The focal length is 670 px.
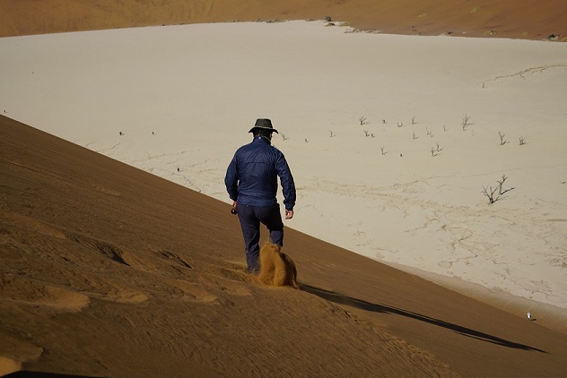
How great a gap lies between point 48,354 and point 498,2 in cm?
4646

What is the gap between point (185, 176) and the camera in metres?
16.0

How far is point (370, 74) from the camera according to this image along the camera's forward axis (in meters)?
26.3

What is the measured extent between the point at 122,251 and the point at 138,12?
60.2m

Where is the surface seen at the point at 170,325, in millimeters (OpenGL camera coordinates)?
(-563, -678, -3290)

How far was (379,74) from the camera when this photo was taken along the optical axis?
2628 cm

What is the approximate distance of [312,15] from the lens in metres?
50.5

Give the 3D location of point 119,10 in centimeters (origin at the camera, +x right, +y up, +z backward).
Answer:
(-1508, 1649, -6123)

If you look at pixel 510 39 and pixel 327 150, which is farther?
pixel 510 39

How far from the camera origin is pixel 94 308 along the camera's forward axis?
10.2 ft

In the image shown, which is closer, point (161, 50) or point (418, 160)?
point (418, 160)

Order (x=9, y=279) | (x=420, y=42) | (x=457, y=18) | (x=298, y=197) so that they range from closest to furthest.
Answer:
(x=9, y=279), (x=298, y=197), (x=420, y=42), (x=457, y=18)

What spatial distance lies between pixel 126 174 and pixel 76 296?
24.4 ft

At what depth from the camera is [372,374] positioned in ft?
12.3

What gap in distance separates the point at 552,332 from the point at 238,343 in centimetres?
587

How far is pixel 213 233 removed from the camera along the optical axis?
8.01 meters

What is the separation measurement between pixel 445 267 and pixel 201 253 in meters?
6.48

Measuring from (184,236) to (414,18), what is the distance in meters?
39.8

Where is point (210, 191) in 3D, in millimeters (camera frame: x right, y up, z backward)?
(-1658, -51, -15088)

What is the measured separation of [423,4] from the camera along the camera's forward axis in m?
47.5

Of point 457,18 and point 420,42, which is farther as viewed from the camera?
point 457,18

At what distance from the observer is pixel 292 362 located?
344cm

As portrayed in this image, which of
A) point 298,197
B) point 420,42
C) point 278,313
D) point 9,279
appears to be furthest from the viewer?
point 420,42
